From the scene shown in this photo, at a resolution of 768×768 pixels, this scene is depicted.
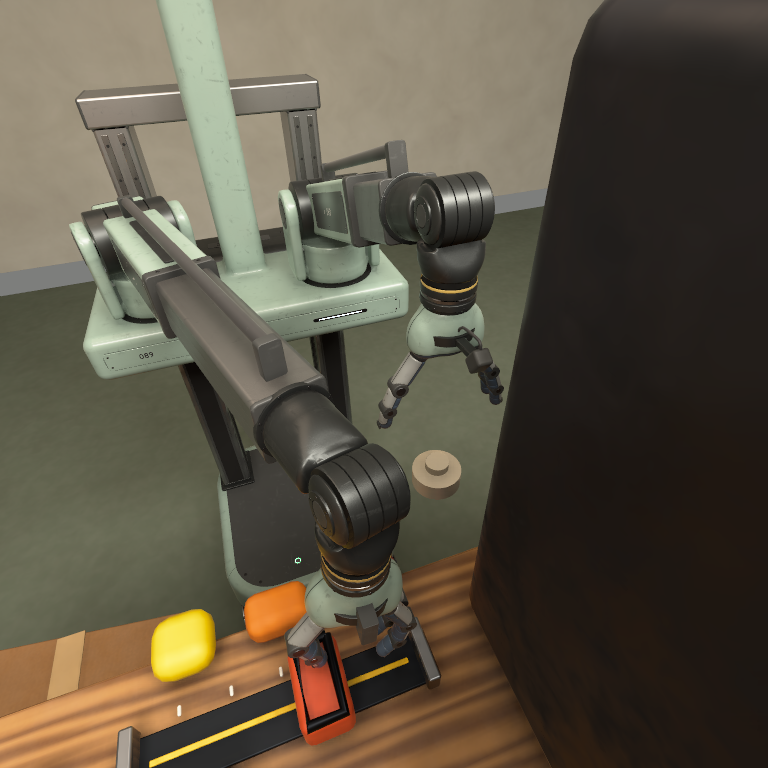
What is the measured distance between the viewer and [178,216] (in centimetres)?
79.0

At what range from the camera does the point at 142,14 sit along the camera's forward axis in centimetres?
272.4

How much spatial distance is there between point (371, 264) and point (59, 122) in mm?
3109

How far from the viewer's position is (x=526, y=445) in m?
0.34

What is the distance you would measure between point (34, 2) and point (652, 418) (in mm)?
3746

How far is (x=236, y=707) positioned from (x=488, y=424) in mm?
1642

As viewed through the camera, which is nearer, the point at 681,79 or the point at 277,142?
the point at 681,79

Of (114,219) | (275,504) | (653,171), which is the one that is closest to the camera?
(653,171)

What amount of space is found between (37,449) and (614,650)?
233.2 cm

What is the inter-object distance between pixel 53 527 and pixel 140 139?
101.93 inches

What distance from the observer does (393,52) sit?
3270 mm

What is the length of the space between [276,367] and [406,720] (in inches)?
15.90

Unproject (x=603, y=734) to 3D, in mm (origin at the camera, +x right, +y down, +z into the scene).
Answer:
(158, 253, 336)

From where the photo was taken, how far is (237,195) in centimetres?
86.2

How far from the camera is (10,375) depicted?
93.42 inches

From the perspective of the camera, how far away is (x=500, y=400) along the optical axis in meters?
0.60

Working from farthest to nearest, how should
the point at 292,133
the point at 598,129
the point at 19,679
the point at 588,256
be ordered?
the point at 19,679 → the point at 292,133 → the point at 588,256 → the point at 598,129

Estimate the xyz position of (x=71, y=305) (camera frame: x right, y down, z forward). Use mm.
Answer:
(-1949, -490, 2904)

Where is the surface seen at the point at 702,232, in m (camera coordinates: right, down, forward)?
(0.121, -0.058, 0.178)

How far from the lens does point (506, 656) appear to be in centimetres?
48.6

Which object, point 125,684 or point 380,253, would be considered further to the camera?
point 380,253

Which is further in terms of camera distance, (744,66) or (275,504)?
(275,504)

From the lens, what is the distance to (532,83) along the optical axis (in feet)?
12.22
